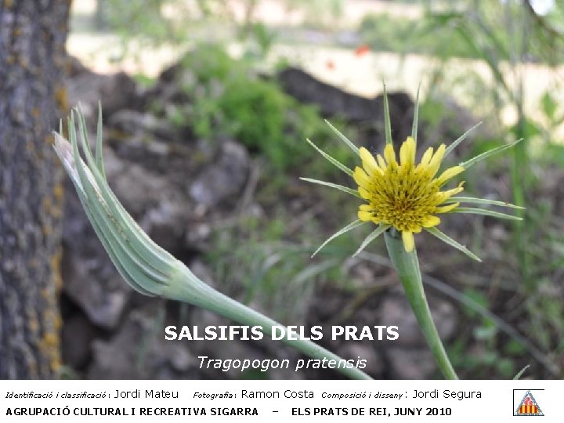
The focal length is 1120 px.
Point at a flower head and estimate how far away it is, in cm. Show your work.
Location: (408, 188)
Endpoints: (301, 178), (519, 207)
Apparent span = sqrt((519 - 301)^2 + (207 - 178)^2) = 220 px
Actual span ≈ 6.9 cm
Depth = focal length * actual span / apparent span = 1120 * 6.9 / 220 = 35.1 cm
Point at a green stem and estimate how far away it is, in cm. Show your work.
Location: (242, 313)
Endpoints: (171, 279), (370, 377)
Apparent span = sqrt((370 - 171)^2 + (377 - 279)^2) = 222 px
Actual span ≈ 7.1 cm
Depth = focal length * actual span / apparent span = 1120 * 7.1 / 222 = 35.8 cm
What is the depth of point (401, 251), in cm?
36.1
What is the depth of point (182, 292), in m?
0.359
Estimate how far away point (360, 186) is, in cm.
35.5
